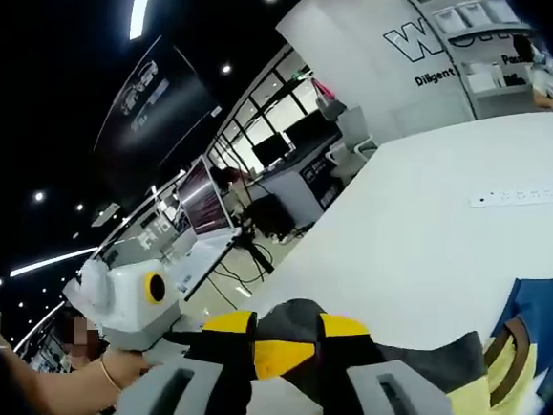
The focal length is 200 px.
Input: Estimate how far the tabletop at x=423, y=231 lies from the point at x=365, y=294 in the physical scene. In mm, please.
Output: 169 millimetres.
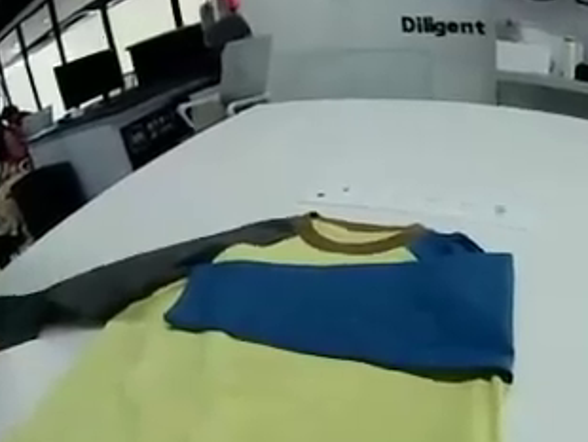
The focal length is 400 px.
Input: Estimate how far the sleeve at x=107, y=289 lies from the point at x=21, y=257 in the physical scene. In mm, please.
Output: 335 millimetres.
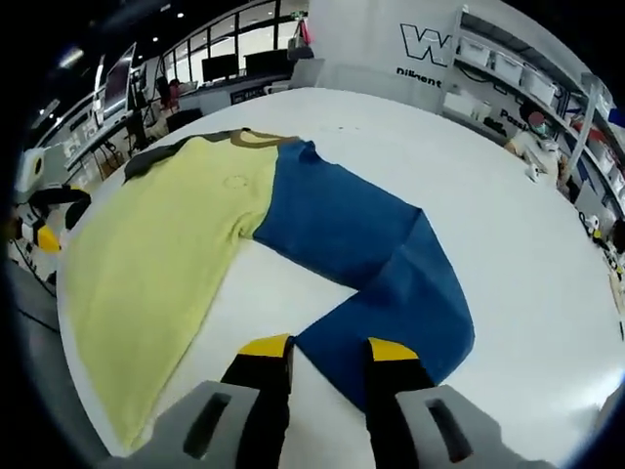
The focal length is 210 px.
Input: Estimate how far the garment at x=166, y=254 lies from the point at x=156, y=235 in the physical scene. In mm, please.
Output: 37 millimetres.
